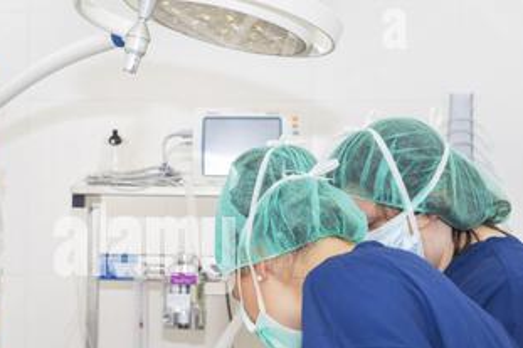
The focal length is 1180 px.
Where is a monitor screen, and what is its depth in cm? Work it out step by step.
Location: (234, 140)
Opposite edges: (202, 158), (281, 118)
Size in the image = sqrt((281 - 202)**2 + (158 - 118)**2) = 89 px
Real size ~ 18.7 cm
Distance from the camera = focal length * real size / size in the image = 1180 * 18.7 / 89 = 247.9 cm
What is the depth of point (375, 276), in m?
1.408
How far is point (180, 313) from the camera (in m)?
2.598
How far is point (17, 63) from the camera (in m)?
2.739
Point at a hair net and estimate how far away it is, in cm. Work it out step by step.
Location: (417, 174)
Opposite edges: (340, 145), (510, 209)
Size in the image = sqrt((510 - 340)**2 + (209 - 145)**2) = 182 px
Real size ~ 26.8 cm
Distance from the camera = focal length * real size / size in the image = 1180 * 26.8 / 182 = 173.8 cm
